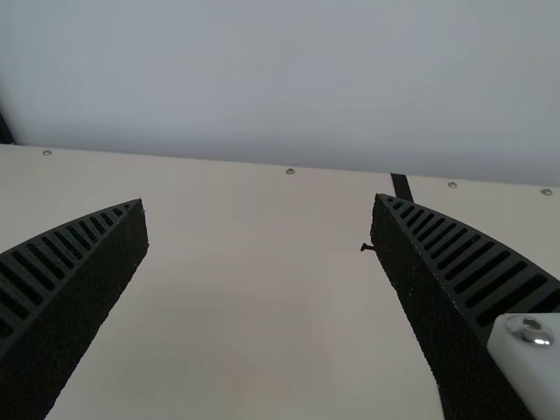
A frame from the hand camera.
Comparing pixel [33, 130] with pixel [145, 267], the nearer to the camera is pixel [145, 267].
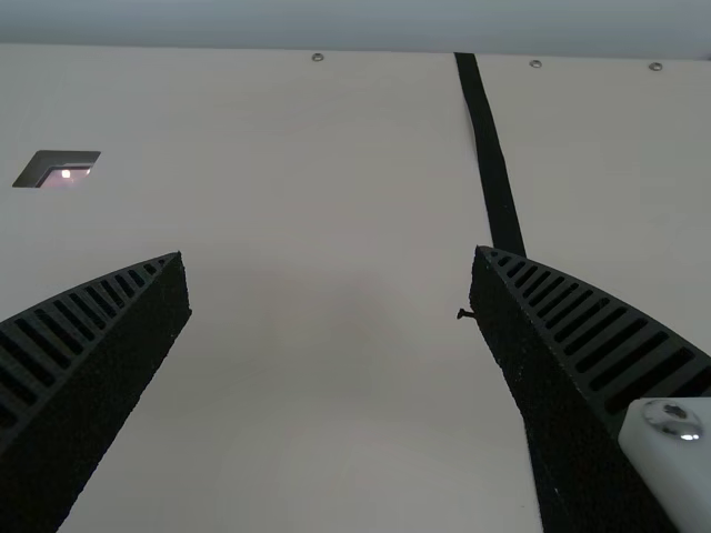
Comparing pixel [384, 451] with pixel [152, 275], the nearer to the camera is pixel [152, 275].
